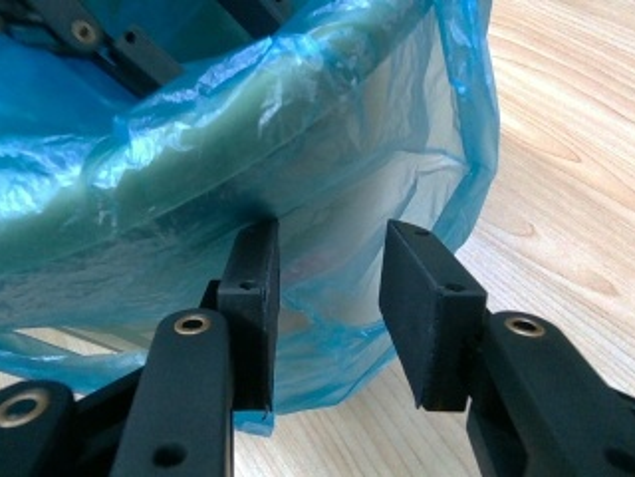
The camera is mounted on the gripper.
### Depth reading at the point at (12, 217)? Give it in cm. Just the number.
7.2

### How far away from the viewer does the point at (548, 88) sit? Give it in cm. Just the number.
32.1

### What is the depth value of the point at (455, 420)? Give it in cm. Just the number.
21.7

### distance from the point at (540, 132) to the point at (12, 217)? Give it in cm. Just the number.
31.5

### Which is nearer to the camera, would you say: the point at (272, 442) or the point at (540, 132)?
point at (272, 442)

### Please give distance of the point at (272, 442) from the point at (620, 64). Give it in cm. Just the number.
34.7

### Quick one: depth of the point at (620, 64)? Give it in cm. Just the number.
32.2

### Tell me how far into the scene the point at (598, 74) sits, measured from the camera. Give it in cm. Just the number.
32.1

